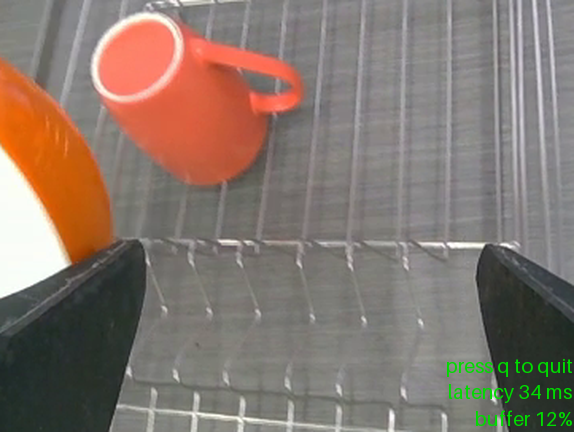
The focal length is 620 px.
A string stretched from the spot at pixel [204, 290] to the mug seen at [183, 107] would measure 6 inches.
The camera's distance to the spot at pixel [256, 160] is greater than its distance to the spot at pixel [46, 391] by 14 inches.
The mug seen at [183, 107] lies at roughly 14 inches from the camera.
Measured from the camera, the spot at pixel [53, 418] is 4 inches away.
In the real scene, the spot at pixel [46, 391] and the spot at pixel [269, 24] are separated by 16 inches, point to point.
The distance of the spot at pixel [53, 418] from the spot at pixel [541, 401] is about 3 inches.
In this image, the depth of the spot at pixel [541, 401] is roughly 4 inches.
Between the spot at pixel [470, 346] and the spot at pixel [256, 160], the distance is 8 inches.
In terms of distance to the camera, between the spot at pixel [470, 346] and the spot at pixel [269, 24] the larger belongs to the spot at pixel [269, 24].
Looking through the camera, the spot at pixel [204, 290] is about 17 inches away.
